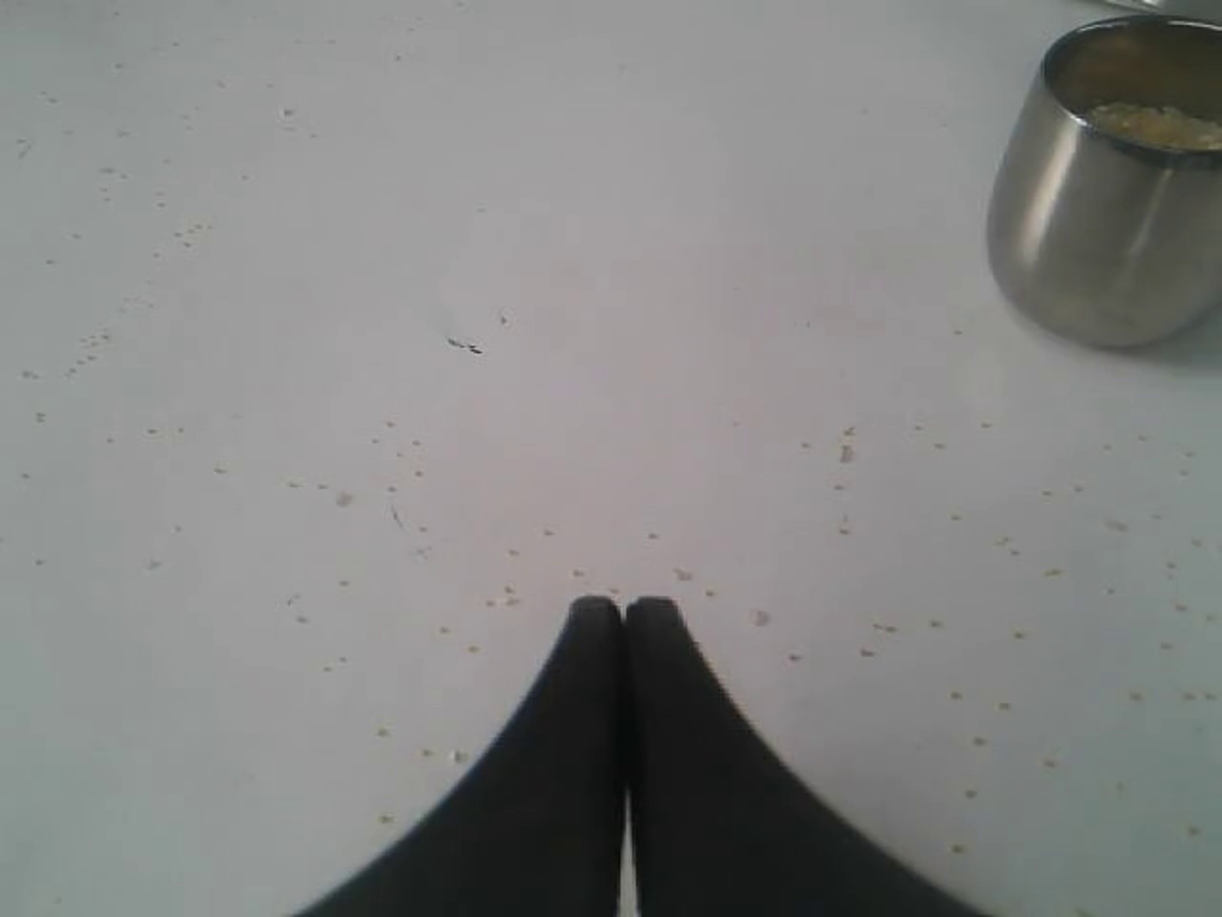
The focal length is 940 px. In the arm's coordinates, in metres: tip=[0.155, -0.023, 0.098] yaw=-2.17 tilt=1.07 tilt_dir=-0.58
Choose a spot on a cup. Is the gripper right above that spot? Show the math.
Cup: pixel (1108, 191)
Where the gripper would land: (639, 904)
Error right in the picture ≈ 0.125 m
Error up in the picture ≈ 0.150 m
Picture right, in the arm's axes = (cos(yaw), sin(yaw)) = (cos(-2.17), sin(-2.17)) = (-0.564, -0.826)
Picture up, in the arm's axes = (-sin(yaw), cos(yaw)) = (0.826, -0.564)
Move = error right * picture right + error up * picture up = 0.125 * (-0.564, -0.826) + 0.150 * (0.826, -0.564) = (0.053, -0.188) m
Goal = tip + move = (0.155, -0.023) + (0.053, -0.188) = (0.208, -0.211) m
Length of the move = sqrt(0.053^2 + (-0.188)^2) = 0.195 m
Lined up (within 0.02 m)? 0.195 >= 0.02, so no
